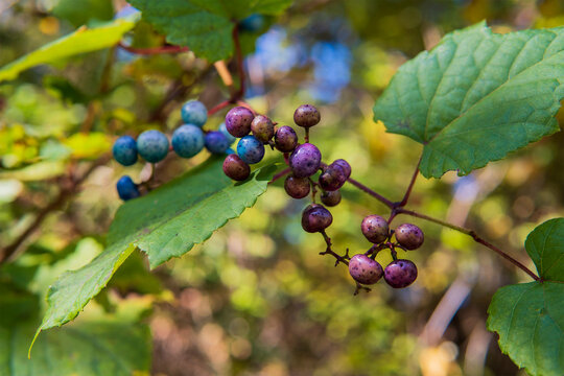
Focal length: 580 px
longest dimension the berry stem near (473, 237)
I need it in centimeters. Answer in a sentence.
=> End to end, the berry stem near (473, 237) spans about 3.6 centimetres.
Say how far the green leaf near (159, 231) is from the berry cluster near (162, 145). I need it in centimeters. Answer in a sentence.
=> The 3D distance between the green leaf near (159, 231) and the berry cluster near (162, 145) comes to 4.3 centimetres.
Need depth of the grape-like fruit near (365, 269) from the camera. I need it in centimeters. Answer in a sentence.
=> Seen from the camera, the grape-like fruit near (365, 269) lies at a depth of 12.2 centimetres.
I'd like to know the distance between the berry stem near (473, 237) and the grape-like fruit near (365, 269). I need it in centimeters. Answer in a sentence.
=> distance from the berry stem near (473, 237) to the grape-like fruit near (365, 269) is roughly 3.0 centimetres
